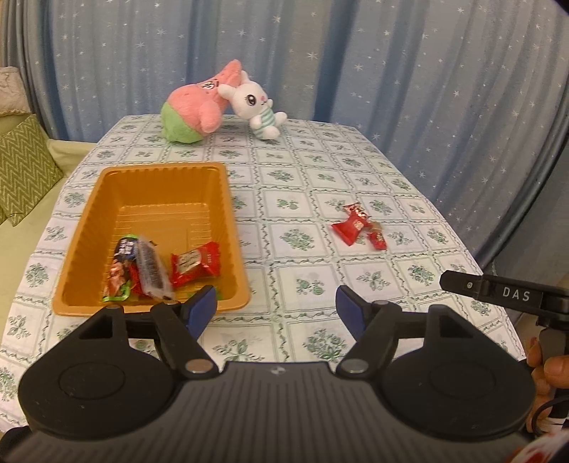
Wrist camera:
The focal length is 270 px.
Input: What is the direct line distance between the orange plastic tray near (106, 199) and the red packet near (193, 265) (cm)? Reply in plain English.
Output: Straight-line distance, the orange plastic tray near (106, 199) to the red packet near (193, 265): 19.5 centimetres.
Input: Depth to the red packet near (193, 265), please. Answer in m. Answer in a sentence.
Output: From where the picture was taken, the red packet near (193, 265) is about 0.305 metres away.
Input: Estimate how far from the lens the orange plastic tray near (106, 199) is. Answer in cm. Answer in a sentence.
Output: From the lens, the orange plastic tray near (106, 199) is about 35.3 centimetres away.
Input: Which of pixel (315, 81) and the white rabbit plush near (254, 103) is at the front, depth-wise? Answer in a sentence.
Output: Between pixel (315, 81) and the white rabbit plush near (254, 103), the lens is nearest to the white rabbit plush near (254, 103).
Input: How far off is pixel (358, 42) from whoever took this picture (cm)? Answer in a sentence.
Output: In camera coordinates, pixel (358, 42) has a depth of 70.9 centimetres.
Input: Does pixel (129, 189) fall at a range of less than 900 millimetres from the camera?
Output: yes
